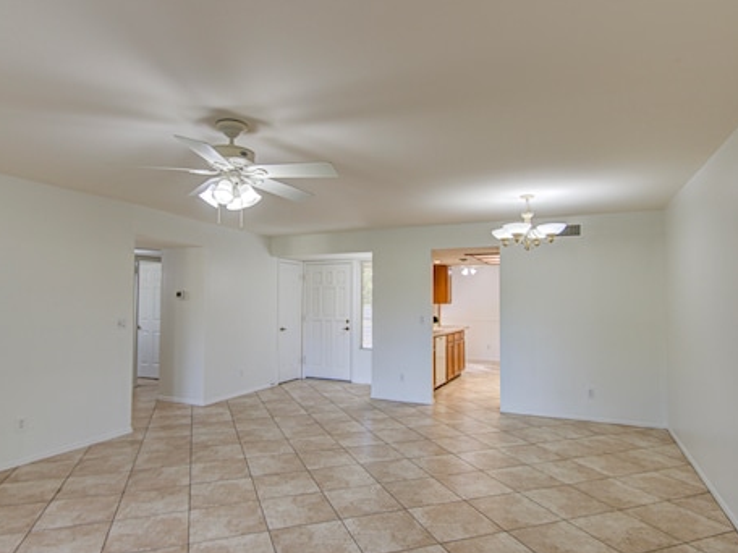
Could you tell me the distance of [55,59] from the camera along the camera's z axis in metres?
1.93

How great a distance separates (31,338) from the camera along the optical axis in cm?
399

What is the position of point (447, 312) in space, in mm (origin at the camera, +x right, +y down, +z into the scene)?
(1983, 921, 11236)

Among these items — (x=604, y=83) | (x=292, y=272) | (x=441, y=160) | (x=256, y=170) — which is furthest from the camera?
(x=292, y=272)

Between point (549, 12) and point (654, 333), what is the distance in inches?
183

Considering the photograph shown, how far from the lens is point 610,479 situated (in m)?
3.62

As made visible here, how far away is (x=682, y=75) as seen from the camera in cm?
205

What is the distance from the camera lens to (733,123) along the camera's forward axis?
2.60m

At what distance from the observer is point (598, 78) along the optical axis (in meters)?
2.07

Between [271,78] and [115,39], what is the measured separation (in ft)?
2.06

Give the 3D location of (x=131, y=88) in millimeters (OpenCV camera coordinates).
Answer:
(-1149, -914, 2173)

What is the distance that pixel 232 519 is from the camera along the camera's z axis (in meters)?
2.94

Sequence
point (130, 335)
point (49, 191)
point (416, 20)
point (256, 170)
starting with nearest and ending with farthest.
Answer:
point (416, 20) < point (256, 170) < point (49, 191) < point (130, 335)

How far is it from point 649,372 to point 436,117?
4.34 m

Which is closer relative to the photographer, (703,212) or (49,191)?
(703,212)

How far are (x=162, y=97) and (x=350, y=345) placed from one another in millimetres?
5947

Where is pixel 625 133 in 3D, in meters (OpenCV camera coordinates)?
(1.58, -0.88, 2.75)

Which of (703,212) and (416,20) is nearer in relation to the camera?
(416,20)

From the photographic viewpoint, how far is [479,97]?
7.47 feet

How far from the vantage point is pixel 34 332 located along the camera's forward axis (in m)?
4.02

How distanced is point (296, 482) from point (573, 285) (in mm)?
3952

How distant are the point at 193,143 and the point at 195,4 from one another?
2.47 feet
